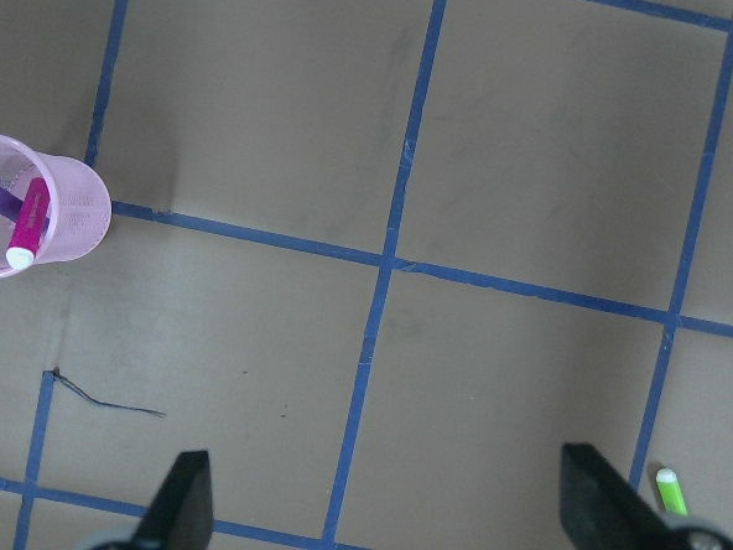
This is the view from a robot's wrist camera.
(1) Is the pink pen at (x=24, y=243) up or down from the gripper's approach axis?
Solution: up
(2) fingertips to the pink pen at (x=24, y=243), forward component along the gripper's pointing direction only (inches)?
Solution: 7.2 inches
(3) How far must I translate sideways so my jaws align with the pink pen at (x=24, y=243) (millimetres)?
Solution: 200 millimetres to the left
